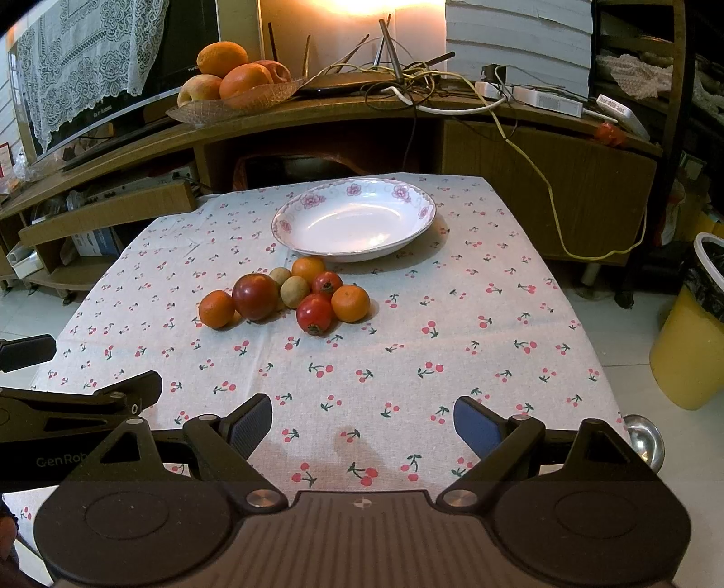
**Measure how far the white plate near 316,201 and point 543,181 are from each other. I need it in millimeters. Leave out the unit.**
367

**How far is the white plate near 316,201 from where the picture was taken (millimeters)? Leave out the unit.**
407

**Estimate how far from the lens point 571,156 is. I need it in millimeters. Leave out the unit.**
430

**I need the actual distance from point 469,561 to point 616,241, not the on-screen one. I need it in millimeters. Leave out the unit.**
692

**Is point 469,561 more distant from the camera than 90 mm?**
no

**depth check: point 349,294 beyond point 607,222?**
no

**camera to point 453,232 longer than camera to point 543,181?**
no

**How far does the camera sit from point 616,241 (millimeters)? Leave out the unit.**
508

